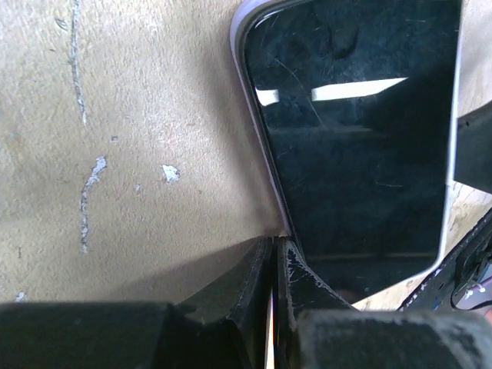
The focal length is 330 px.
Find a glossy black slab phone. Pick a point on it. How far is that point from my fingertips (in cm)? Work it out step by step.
Where the fingertips would meet: pixel (274, 243), depth ≈ 14.8 cm
Glossy black slab phone: pixel (347, 63), depth ≈ 11.0 cm
Ahead = object depth − fingertip depth = 11.0 − 14.8 = -3.8 cm
Right of the fingertips ≈ 2.6 cm
Down from the fingertips ≈ -6.7 cm
Total distance = √(ahead² + right² + down²) = √((-3.8)² + 2.6² + (-6.7)²) = 8.1 cm
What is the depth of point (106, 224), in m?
0.100
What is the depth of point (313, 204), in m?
0.137
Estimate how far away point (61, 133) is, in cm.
8.4
